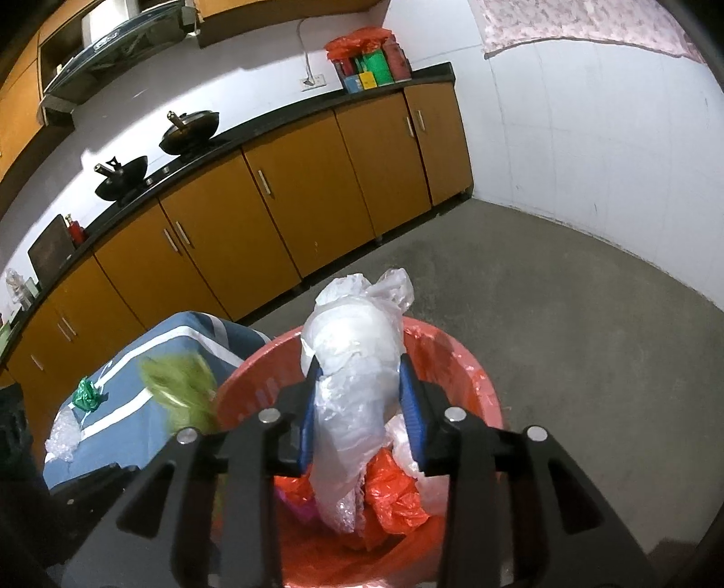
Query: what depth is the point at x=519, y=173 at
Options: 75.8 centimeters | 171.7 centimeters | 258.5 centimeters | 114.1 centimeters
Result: 114.1 centimeters
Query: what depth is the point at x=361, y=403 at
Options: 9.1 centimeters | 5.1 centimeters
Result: 9.1 centimeters
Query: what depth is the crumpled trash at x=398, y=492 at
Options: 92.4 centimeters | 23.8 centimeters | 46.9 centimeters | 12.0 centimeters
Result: 23.8 centimeters
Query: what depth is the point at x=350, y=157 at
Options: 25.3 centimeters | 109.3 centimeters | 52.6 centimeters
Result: 109.3 centimeters
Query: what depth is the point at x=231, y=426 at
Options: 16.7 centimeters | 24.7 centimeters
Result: 24.7 centimeters
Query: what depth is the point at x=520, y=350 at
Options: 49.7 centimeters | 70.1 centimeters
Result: 70.1 centimeters
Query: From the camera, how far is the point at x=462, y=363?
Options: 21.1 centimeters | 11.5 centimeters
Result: 21.1 centimeters
